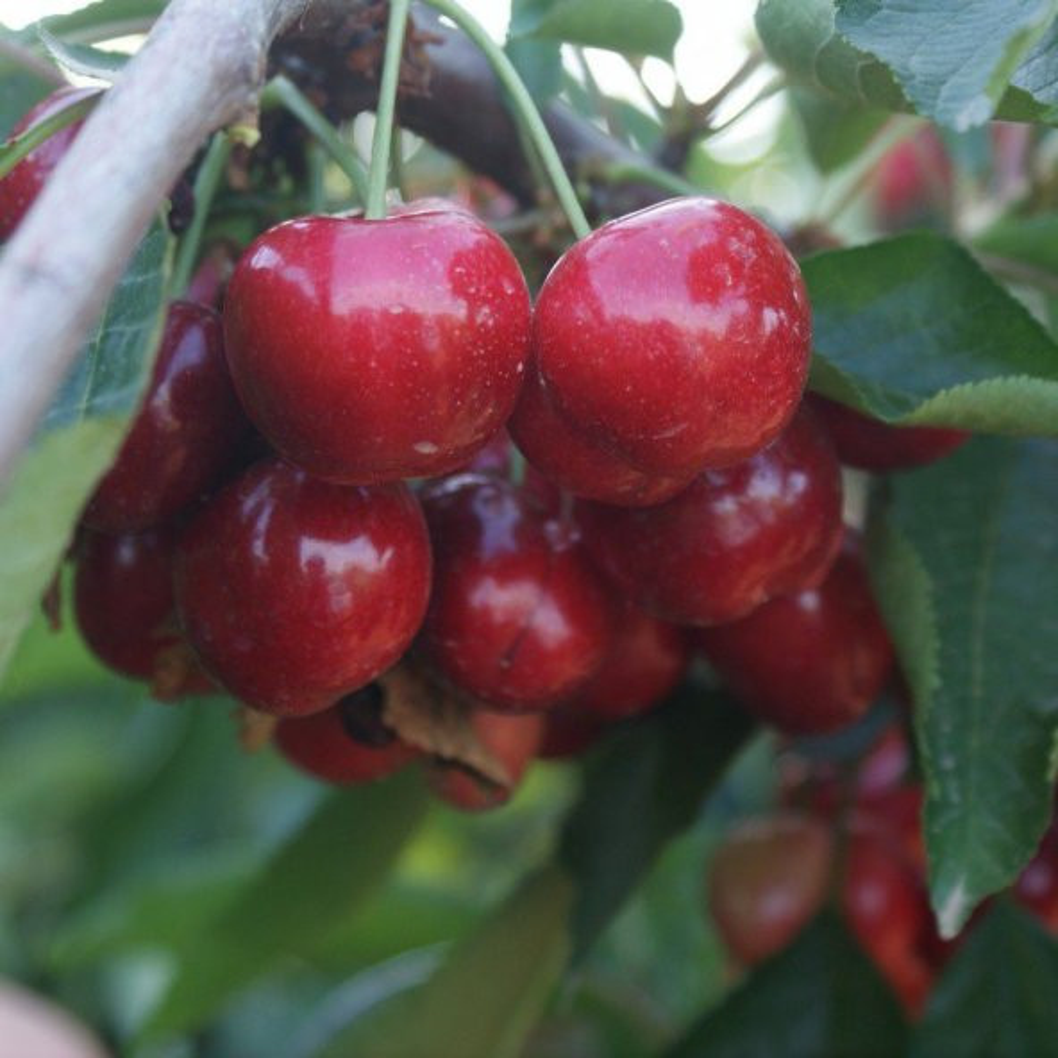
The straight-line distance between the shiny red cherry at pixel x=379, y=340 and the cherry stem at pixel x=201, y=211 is 1.8 inches.
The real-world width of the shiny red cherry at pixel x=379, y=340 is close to 1.0 inches.
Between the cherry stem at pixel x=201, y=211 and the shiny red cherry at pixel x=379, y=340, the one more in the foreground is the shiny red cherry.
